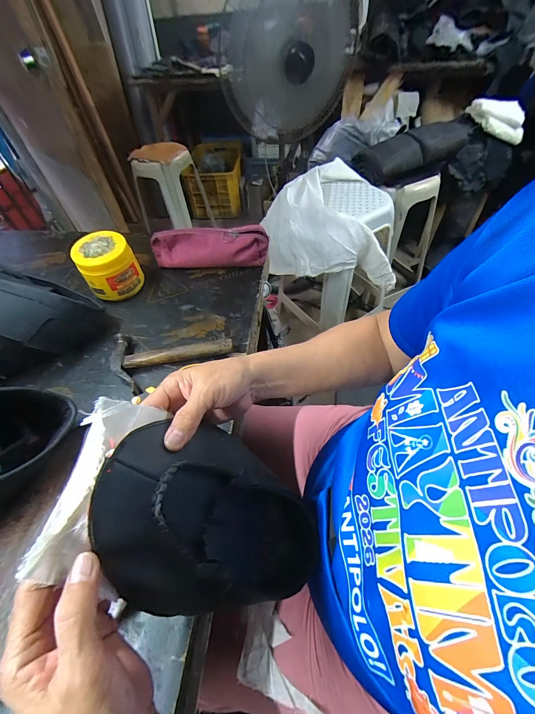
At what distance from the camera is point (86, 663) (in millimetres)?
162

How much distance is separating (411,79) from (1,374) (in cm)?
174.9

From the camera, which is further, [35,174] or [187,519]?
[35,174]

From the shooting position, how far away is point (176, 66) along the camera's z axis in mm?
1555

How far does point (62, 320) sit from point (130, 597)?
1.263 feet

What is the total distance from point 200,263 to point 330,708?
656 millimetres

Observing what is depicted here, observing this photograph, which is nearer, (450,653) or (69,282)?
(450,653)

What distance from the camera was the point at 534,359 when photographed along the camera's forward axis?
164 millimetres

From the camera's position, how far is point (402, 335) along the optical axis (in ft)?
1.07

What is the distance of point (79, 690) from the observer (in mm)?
157

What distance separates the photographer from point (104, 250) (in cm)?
51.8

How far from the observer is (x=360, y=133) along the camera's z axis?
4.038 feet

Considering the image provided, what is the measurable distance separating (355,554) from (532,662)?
0.12 m

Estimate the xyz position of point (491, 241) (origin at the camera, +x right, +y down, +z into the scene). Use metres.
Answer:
(0.148, -0.076, 0.199)

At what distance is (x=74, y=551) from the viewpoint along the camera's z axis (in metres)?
0.20

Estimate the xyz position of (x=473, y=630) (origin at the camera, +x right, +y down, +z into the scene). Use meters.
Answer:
(0.106, 0.141, 0.156)

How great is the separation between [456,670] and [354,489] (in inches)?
4.68

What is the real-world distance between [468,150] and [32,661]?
5.446 ft

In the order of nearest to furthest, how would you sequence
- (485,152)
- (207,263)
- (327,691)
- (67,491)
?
1. (67,491)
2. (327,691)
3. (207,263)
4. (485,152)

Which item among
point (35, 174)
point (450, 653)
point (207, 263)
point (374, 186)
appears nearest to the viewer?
point (450, 653)

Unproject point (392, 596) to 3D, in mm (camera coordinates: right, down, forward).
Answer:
(83, 158, 200)

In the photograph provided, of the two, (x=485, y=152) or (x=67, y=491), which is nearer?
(x=67, y=491)

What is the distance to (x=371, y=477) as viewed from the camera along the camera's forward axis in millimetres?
246
